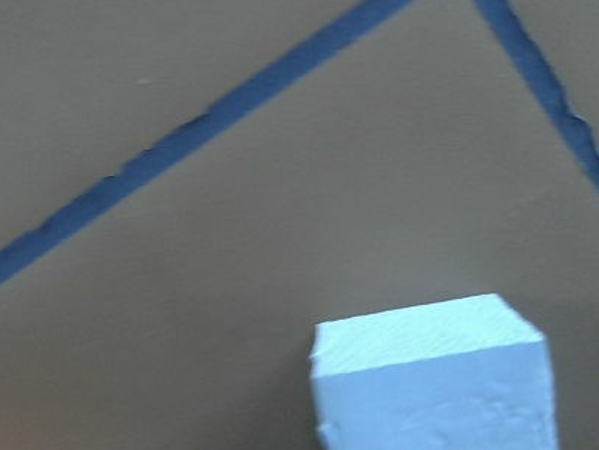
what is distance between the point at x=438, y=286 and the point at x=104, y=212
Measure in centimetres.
roughly 11.6 cm
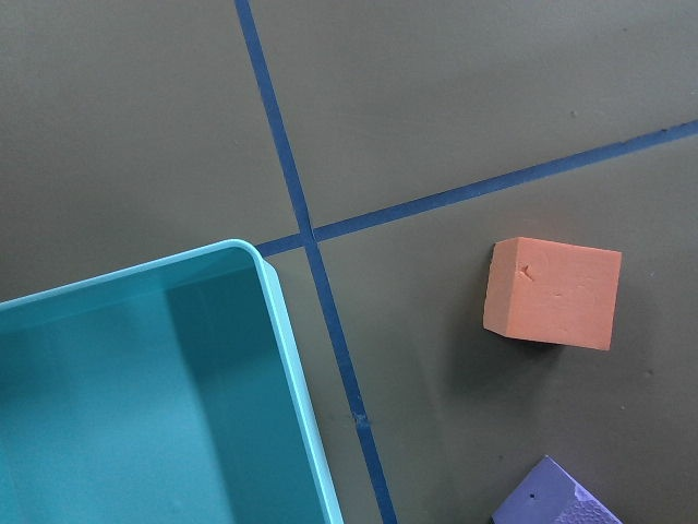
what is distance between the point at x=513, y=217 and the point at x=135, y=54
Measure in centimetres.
roughly 29.9 cm
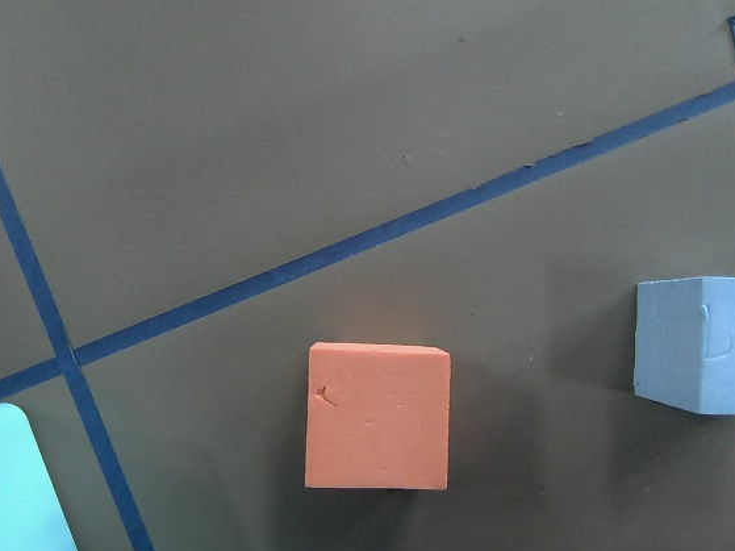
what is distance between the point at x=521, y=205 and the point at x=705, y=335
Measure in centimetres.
roughly 11.1 cm
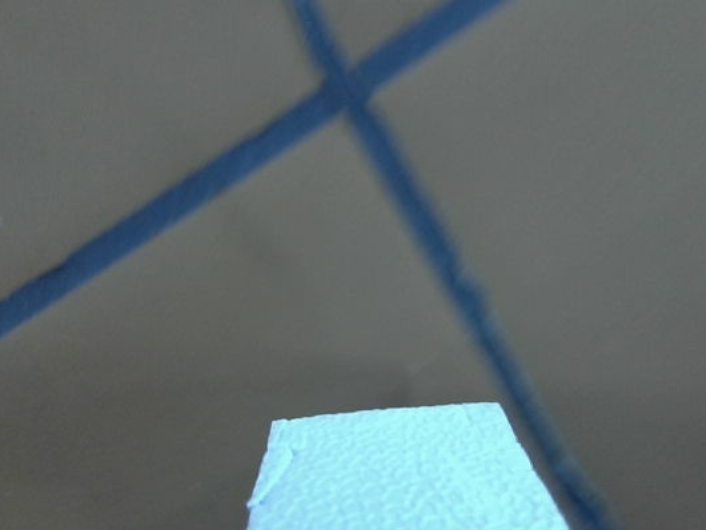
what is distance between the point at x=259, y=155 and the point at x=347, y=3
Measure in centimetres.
roughly 5.2 cm
